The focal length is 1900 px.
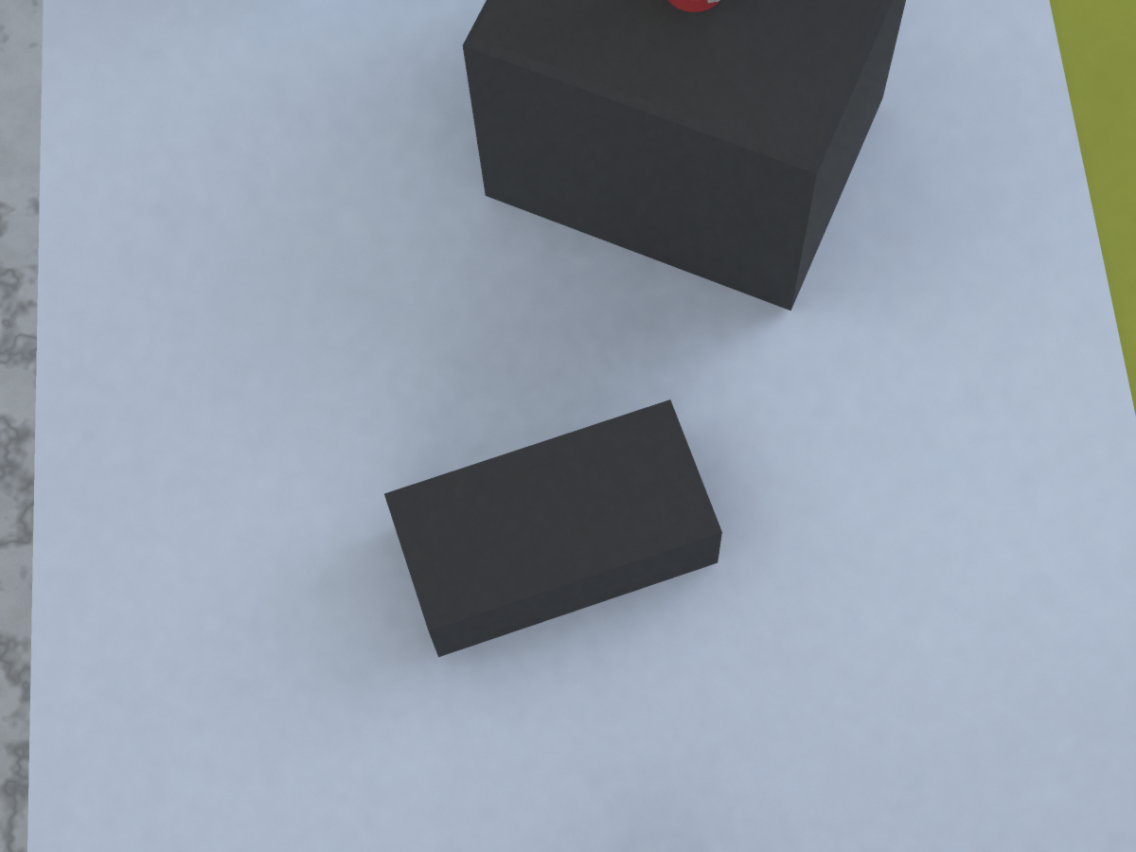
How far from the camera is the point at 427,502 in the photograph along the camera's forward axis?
0.482 m

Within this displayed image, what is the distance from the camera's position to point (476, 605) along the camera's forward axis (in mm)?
472

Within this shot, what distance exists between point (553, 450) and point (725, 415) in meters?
0.056

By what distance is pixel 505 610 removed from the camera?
47.6 centimetres

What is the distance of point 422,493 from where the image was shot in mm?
483

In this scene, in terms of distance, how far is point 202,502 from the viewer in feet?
1.681

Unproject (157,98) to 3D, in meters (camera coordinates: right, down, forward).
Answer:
(-0.121, -0.096, 0.558)

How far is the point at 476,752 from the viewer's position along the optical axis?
1.593 ft

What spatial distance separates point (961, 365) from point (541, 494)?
0.125 metres

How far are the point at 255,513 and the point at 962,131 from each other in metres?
0.228

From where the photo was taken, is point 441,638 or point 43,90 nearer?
point 441,638

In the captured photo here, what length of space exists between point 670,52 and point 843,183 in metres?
0.087

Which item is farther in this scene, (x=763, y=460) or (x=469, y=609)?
(x=763, y=460)

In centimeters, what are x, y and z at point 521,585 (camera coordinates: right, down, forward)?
(-1.2, 4.0, 47.4)

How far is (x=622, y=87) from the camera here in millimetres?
460

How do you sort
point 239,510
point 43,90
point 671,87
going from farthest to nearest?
1. point 43,90
2. point 239,510
3. point 671,87

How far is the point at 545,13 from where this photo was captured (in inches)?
18.43
